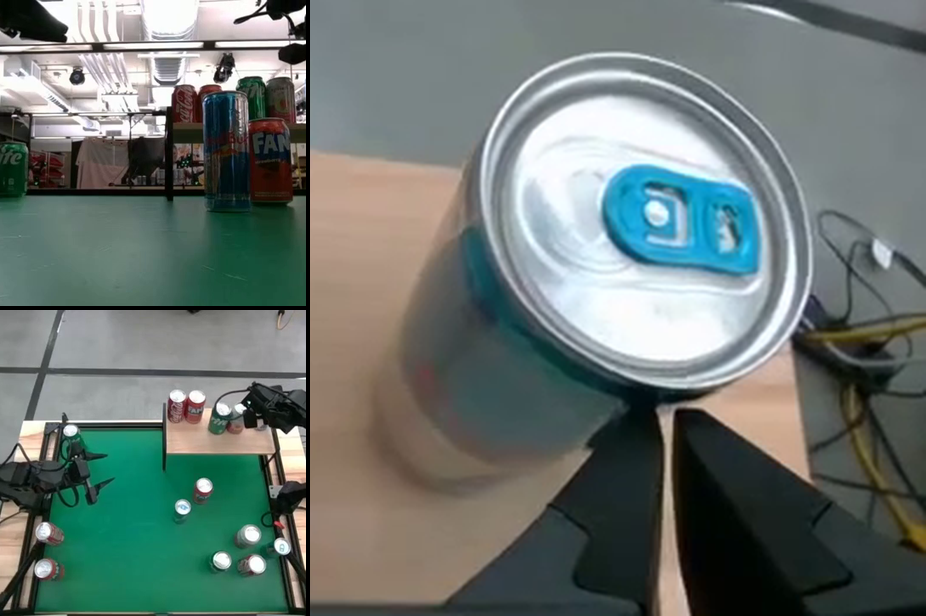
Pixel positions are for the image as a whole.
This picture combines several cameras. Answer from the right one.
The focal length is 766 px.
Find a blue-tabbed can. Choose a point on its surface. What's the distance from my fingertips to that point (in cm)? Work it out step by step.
Where the fingertips would meet: at (682, 447), depth: about 10.9 cm
Blue-tabbed can: at (592, 286), depth: about 10.3 cm
Forward = object depth - fingertip depth = 10.3 - 10.9 = -0.6 cm
Right of the fingertips: about -1.3 cm
Down from the fingertips: about -2.3 cm
Distance = sqrt(forward^2 + right^2 + down^2) = sqrt((-0.6)^2 + (-1.3)^2 + (-2.3)^2) = 2.7 cm
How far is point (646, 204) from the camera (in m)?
0.108
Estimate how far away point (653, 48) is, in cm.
161.4
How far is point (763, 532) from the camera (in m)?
0.070
